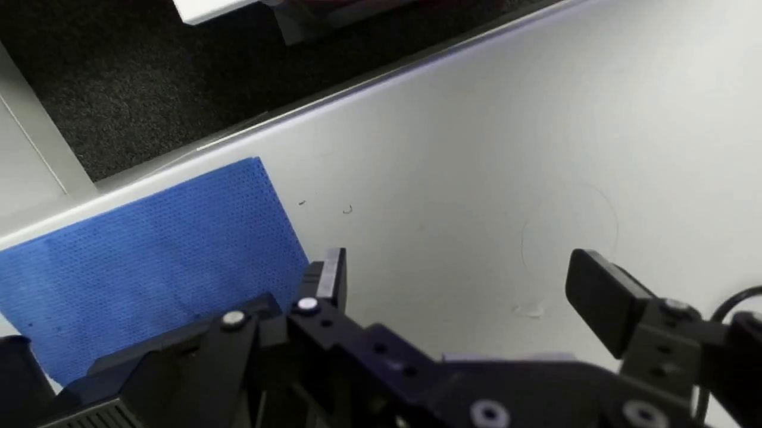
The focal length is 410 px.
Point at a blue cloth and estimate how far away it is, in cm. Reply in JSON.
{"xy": [181, 254], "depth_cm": 32.8}
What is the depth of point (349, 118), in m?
0.30
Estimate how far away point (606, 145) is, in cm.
30.9
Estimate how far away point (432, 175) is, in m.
0.32
